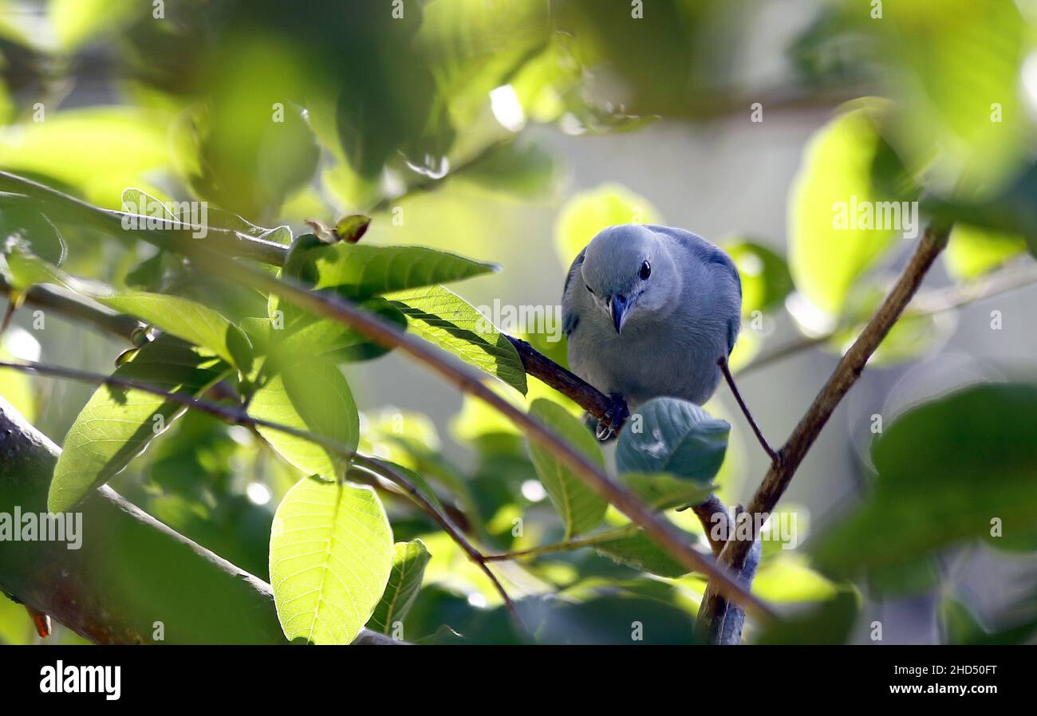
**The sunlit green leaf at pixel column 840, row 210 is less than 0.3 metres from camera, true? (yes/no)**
no

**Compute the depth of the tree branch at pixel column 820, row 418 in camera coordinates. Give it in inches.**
approximately 19.4 inches

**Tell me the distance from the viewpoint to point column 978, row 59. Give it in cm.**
approximately 34.9 centimetres

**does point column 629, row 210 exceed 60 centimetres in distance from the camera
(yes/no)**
yes

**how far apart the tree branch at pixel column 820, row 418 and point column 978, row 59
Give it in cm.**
approximately 17.5 centimetres

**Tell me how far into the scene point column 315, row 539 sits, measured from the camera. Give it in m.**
approximately 0.468 metres

